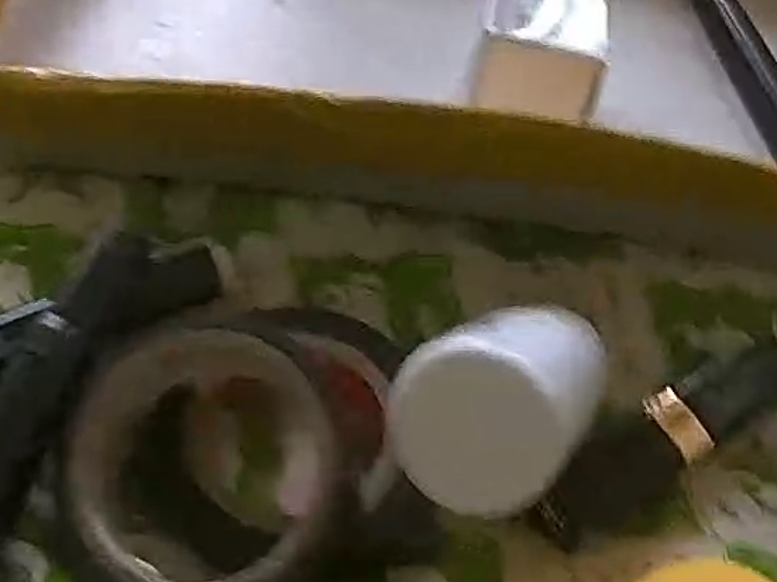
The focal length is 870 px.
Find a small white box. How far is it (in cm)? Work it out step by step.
Position in the image: (543, 51)
Edge pixels: (484, 33), (606, 57)
Size in the image = sqrt((606 - 484)**2 + (57 - 33)**2) = 124 px
Physical size ~ 3.4 cm
Distance from the camera = focal length * physical size / size in the image = 870 * 3.4 / 124 = 23.9 cm
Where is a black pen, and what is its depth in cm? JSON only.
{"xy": [762, 86], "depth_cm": 27.8}
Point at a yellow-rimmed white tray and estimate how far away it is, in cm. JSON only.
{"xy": [381, 150], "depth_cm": 19.8}
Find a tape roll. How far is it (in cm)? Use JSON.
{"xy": [205, 460], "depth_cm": 17.5}
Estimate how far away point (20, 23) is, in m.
0.214
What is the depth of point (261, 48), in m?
0.247
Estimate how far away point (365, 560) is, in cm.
17.1
